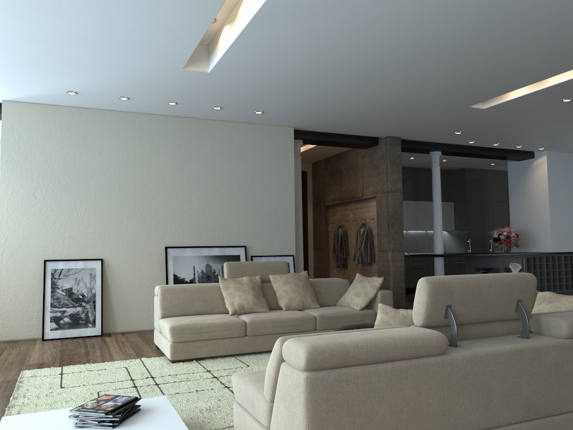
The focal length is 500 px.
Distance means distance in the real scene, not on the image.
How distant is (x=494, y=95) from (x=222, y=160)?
3.80 meters

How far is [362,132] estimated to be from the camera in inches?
325

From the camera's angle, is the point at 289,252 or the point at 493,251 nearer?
the point at 289,252

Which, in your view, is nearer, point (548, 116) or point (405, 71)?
point (405, 71)

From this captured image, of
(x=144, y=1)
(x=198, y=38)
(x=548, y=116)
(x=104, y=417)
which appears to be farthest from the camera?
(x=548, y=116)

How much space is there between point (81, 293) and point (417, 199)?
8238mm

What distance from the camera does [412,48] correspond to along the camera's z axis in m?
4.78

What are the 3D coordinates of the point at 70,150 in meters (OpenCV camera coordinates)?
(-2.83, -0.85, 6.50)

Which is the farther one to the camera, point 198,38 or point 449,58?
point 449,58

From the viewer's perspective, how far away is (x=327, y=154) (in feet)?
33.3

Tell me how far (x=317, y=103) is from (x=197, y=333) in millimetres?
3409

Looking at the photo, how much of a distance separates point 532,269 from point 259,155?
239 inches

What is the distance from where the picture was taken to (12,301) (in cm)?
613

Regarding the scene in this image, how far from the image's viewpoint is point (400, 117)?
7316 mm

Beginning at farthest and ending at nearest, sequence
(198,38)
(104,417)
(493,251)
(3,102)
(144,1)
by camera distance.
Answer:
(493,251), (3,102), (198,38), (144,1), (104,417)

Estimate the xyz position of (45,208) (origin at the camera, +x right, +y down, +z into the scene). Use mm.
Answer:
(-3085, -89, 6340)

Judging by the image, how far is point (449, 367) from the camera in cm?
232

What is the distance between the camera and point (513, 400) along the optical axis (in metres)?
2.46

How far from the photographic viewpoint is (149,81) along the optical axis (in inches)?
221

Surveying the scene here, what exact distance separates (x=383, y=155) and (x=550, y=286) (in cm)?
461

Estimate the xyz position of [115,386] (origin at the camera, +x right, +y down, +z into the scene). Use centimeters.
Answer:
(-136, 136, 395)

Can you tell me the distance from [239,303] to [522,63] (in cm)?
392

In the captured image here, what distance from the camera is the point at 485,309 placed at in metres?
2.68
